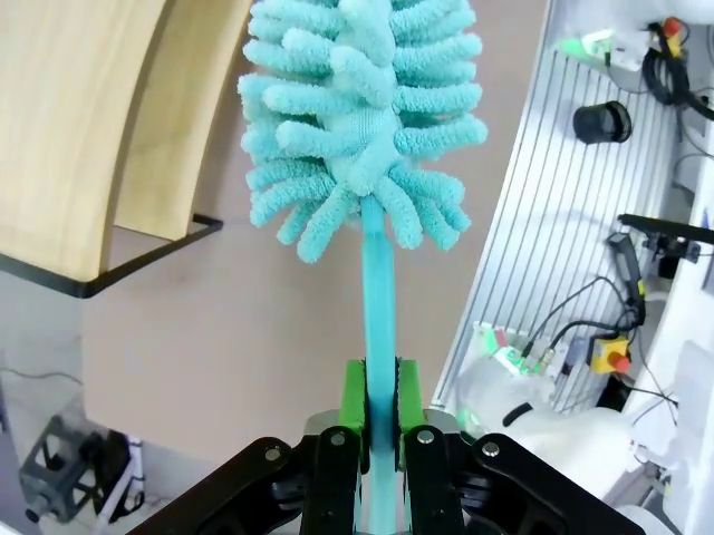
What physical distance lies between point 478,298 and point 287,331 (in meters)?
0.383

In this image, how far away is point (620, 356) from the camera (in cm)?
74.4

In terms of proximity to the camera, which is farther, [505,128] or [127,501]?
[127,501]

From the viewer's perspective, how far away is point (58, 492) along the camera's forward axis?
124.0 centimetres

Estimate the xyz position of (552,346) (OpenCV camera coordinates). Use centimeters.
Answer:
(39.1, 14.5, 74.1)

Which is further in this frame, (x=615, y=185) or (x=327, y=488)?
(x=615, y=185)

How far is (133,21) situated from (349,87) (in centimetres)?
18.6

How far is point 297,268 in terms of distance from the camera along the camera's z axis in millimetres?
578

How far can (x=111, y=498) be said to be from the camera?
4.465ft

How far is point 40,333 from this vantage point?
1.422 m

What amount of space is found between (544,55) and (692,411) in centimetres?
77.6

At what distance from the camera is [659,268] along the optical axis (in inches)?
30.25

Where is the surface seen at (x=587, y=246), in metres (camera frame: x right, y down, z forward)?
(0.487, -0.057, 0.766)

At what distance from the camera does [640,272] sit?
29.96 inches

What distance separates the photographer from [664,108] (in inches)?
28.03

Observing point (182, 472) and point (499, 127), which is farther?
point (182, 472)

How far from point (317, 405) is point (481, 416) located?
1.009 ft

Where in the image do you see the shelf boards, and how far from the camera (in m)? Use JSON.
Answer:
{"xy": [78, 124], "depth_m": 0.195}
